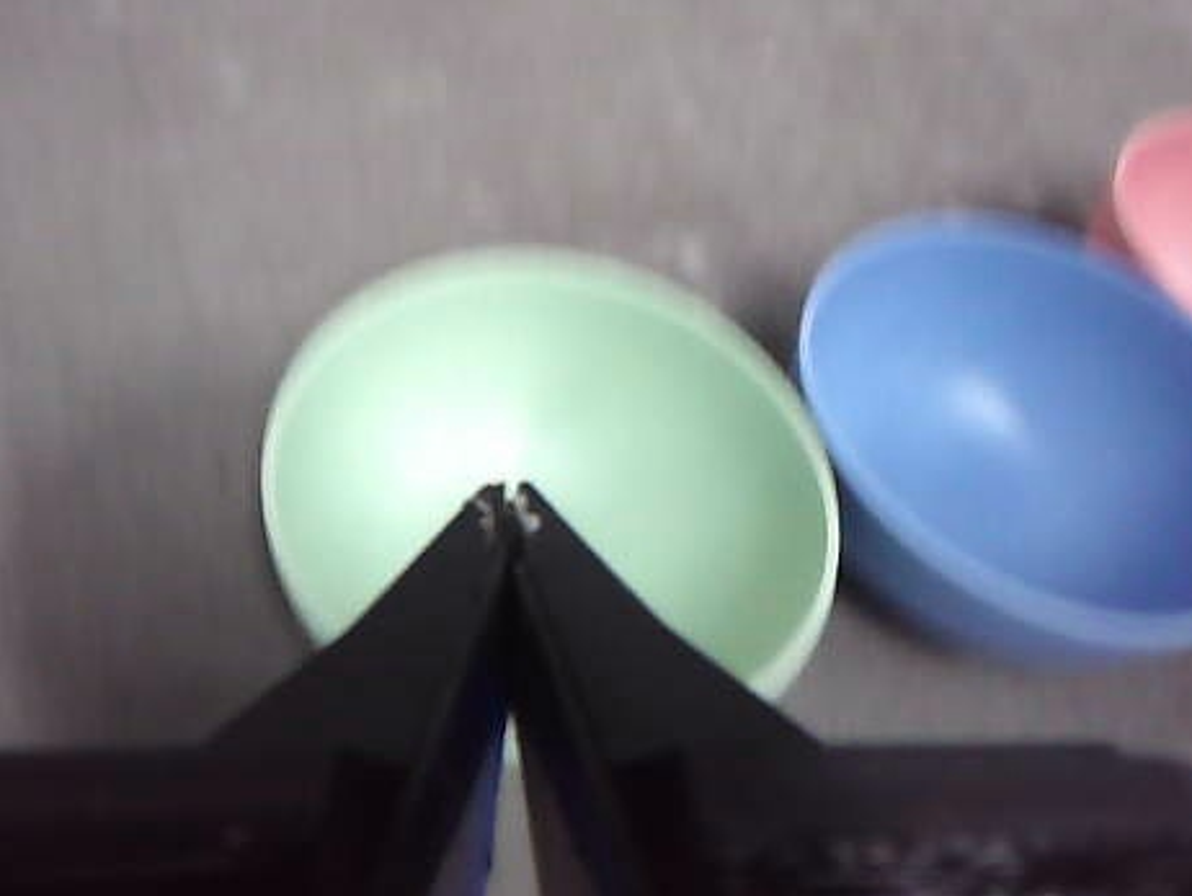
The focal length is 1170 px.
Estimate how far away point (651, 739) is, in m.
0.08
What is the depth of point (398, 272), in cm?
44.0
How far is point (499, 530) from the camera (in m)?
0.12
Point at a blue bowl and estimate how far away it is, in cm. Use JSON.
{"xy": [1074, 478], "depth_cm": 39.6}
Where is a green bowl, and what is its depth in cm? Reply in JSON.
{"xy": [566, 373], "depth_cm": 37.0}
